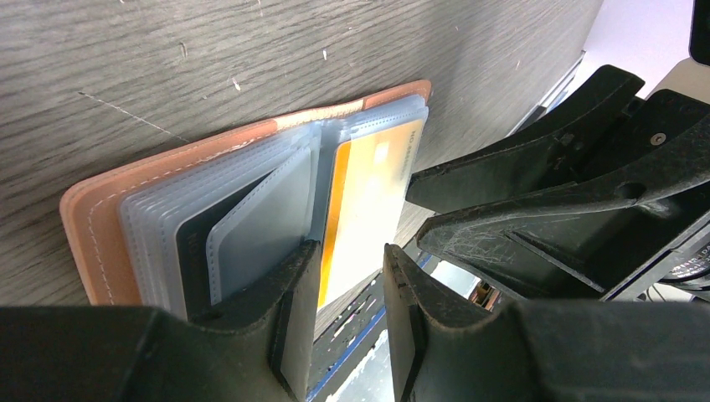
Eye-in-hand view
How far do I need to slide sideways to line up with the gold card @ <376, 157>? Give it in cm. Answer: Right 1.1 cm.
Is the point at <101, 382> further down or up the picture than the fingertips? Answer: Down.
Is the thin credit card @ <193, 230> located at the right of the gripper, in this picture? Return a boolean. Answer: False
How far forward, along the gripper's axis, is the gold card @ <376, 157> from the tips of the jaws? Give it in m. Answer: Roughly 0.029 m.
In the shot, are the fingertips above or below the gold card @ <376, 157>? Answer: Below.
